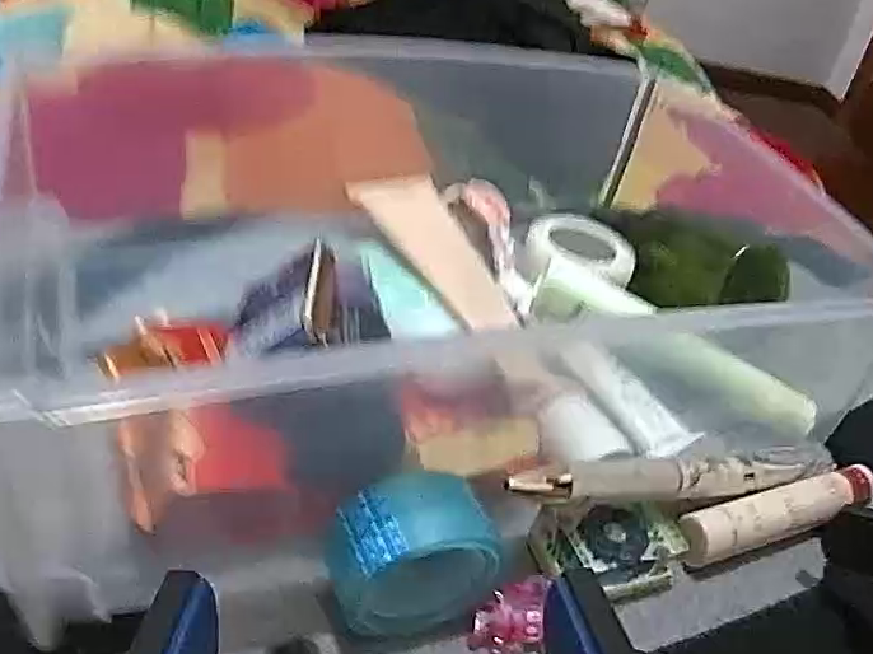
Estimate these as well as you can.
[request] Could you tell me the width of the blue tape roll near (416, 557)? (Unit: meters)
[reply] Approx. 0.040 m
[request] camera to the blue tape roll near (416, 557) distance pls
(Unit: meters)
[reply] Approx. 0.157 m
